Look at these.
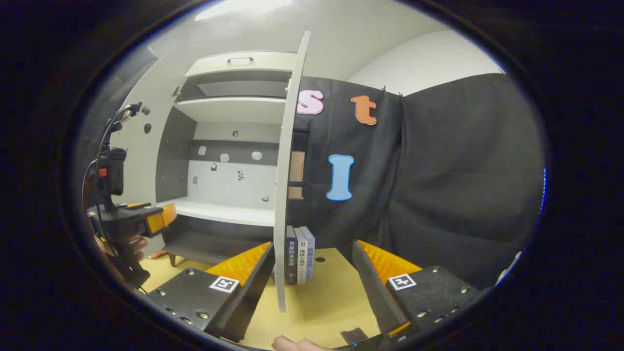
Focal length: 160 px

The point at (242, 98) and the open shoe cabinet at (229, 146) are 0.308 m apart.
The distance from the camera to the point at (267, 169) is 0.715 m.
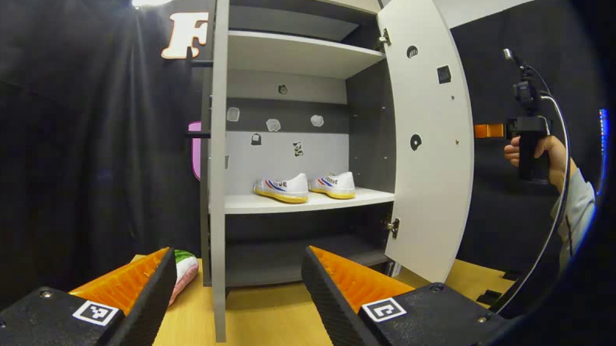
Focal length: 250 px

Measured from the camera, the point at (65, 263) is 0.395 m away.
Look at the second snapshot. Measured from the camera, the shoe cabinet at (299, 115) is 0.815 m away.
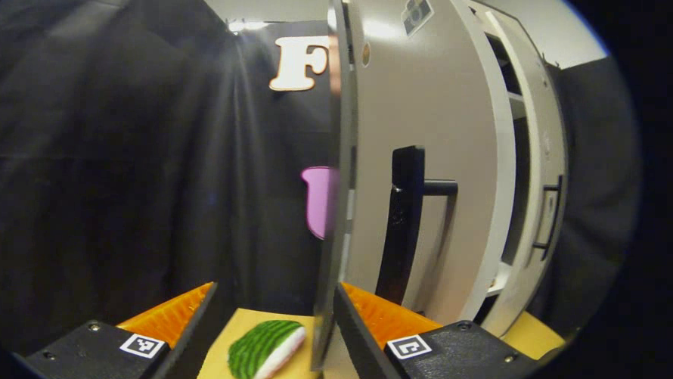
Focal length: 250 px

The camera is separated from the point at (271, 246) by 0.847 m.
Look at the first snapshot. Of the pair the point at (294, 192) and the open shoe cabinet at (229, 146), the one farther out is the point at (294, 192).
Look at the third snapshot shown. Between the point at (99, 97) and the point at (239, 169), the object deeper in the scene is the point at (239, 169).
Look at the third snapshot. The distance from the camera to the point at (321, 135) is 0.837 m.
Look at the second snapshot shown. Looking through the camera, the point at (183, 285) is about 0.528 m away.
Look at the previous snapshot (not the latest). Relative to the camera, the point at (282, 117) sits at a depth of 0.790 m.
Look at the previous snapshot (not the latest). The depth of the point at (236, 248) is 0.650 m.
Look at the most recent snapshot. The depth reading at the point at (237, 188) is 0.816 m.
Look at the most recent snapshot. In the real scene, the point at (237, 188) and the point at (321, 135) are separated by 0.378 m, point to point.
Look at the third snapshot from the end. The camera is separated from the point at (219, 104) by 0.443 m.
